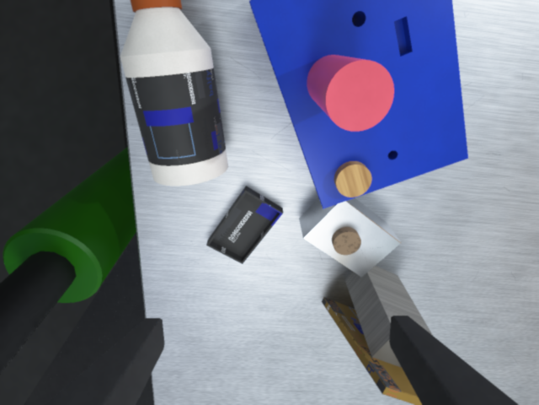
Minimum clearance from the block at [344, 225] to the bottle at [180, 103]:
3 inches
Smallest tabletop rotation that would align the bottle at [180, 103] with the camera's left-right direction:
85 deg
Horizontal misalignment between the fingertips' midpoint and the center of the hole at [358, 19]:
4 inches
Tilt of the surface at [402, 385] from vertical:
18 deg
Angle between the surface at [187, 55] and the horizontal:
39 deg
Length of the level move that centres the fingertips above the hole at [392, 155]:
4 inches
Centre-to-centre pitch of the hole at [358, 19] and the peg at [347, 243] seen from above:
6 inches
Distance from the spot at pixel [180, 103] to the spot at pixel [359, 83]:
4 inches
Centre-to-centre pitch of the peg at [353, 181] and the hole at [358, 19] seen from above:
4 inches
